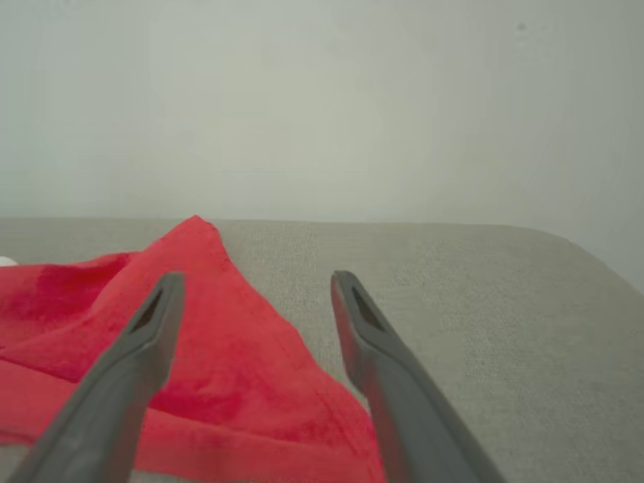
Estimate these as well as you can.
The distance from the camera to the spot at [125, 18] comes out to 43 centimeters.
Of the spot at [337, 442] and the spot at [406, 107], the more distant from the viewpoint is the spot at [406, 107].
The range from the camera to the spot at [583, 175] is 55 centimeters.
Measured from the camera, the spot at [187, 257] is 29 centimeters away.
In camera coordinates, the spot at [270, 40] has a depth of 45 centimeters.
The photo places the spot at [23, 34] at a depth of 42 centimeters.
